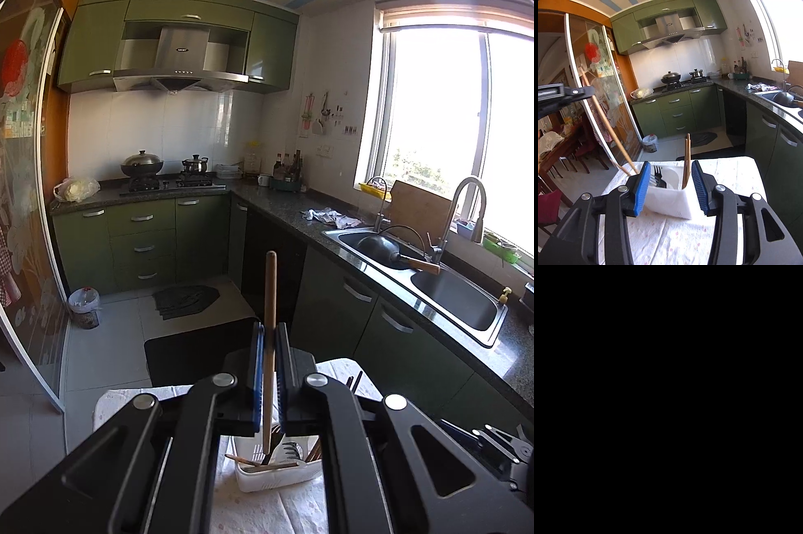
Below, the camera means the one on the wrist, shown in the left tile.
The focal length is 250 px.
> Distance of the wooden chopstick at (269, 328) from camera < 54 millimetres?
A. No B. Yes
A. No
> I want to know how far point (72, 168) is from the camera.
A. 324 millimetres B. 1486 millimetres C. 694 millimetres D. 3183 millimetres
B. 1486 millimetres
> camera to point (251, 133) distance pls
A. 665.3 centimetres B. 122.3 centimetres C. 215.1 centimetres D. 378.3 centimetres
C. 215.1 centimetres
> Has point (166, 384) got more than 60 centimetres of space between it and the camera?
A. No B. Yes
B. Yes
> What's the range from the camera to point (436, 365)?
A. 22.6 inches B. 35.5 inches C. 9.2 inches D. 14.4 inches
A. 22.6 inches
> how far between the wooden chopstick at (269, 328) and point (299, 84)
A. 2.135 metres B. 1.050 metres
A. 2.135 metres
